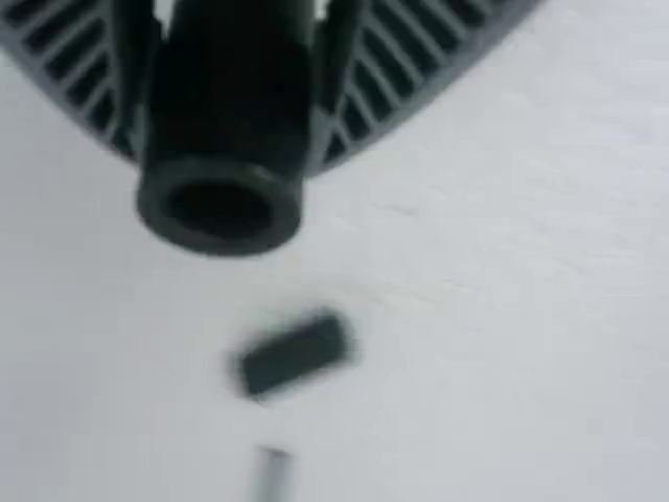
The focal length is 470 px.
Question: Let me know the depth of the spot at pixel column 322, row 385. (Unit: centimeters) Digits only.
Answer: 25.6

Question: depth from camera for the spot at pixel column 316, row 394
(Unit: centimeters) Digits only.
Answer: 25.4

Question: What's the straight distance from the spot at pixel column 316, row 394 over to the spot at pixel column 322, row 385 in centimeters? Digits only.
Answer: 0.6

